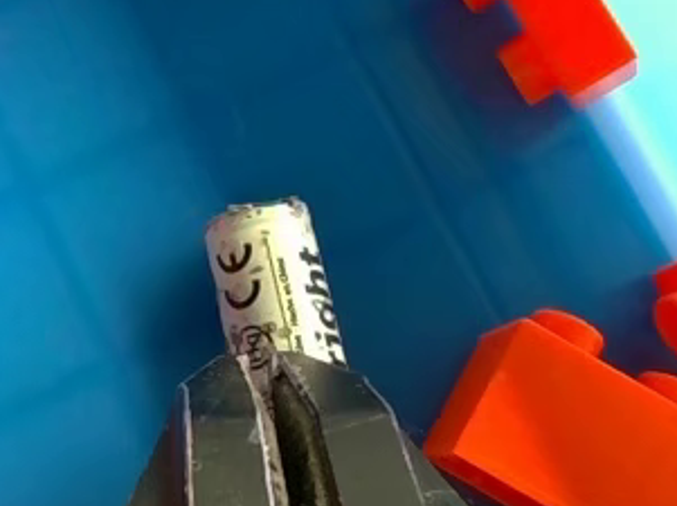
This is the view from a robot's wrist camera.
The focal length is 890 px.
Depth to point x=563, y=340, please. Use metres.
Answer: 0.115 m.
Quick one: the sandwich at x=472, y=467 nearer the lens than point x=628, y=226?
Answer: Sandwich not found.
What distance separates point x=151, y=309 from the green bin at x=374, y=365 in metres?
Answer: Not found.
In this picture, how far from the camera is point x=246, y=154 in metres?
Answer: 0.126 m.
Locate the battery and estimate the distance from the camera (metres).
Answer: x=275, y=279, 0.109 m
